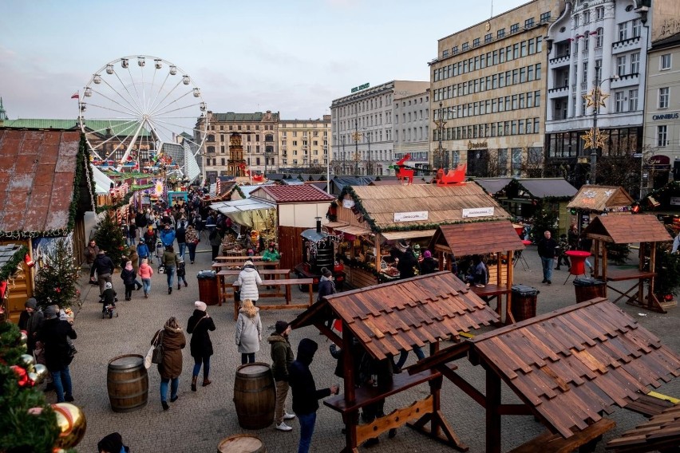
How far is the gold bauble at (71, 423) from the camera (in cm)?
422.7
